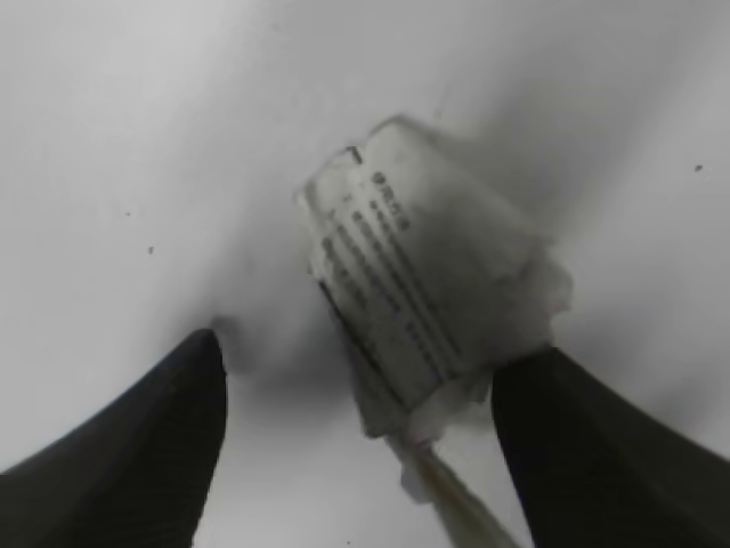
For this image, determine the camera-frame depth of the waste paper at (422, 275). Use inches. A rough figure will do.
About 4 inches
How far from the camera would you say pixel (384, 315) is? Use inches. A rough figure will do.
About 4 inches
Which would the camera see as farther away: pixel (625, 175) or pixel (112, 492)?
Pixel (625, 175)
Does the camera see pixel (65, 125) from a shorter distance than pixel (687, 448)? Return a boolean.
False
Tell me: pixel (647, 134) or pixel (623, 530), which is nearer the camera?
Pixel (623, 530)
